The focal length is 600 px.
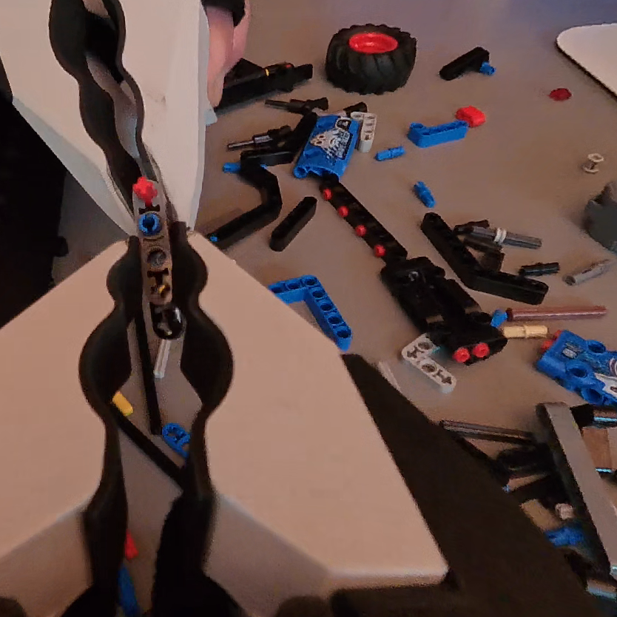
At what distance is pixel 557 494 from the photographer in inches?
8.96

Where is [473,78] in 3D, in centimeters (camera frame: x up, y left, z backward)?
(15.5, -9.9, -43.4)

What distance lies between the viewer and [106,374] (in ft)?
0.313

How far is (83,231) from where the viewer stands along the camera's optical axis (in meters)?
0.293

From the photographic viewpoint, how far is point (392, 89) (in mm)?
413

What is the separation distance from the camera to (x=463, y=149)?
1.233 ft

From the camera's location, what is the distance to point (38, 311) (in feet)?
0.308

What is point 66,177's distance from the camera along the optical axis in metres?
0.321

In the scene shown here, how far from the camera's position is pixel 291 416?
8.5 cm

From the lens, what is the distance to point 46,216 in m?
0.273
